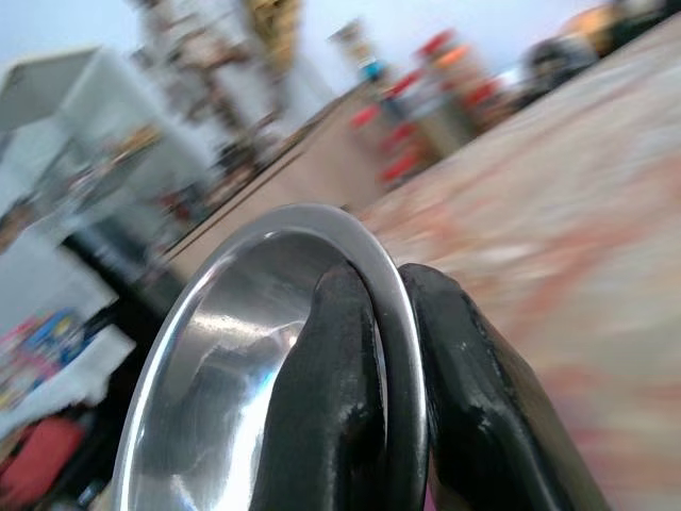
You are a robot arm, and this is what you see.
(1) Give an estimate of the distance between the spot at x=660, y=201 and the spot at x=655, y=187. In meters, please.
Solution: 0.020 m.
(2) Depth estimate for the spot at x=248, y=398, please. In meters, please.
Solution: 0.152 m.
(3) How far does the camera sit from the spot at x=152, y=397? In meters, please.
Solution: 0.144 m.
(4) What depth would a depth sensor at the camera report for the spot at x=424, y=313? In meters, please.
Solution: 0.074 m.
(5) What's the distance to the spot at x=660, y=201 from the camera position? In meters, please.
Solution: 0.302 m.
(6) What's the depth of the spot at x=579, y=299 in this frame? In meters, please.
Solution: 0.279 m.
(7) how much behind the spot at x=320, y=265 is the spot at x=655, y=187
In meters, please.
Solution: 0.190 m.
